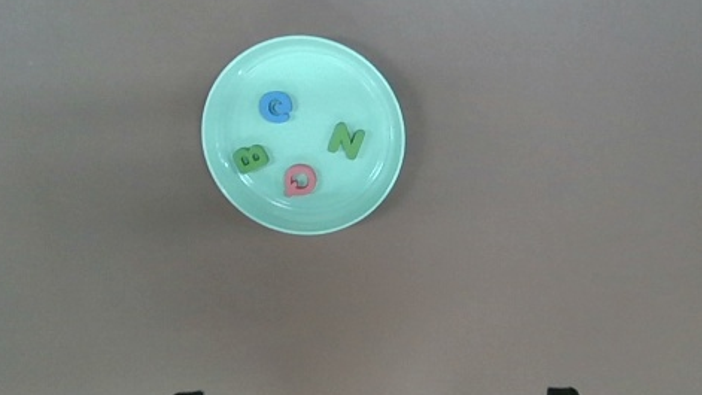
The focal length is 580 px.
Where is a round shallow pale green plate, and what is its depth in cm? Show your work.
Pixel: (303, 125)
Endpoints: (212, 89), (393, 180)
Apparent size = sqrt((393 - 212)^2 + (180 - 89)^2) = 203 px
Actual size ≈ 19.7 cm
Distance from the camera = focal length * actual size / apparent size = 580 * 19.7 / 203 = 56.3 cm
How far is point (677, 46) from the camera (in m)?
0.573
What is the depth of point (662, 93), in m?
0.586
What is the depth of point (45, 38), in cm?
55.7
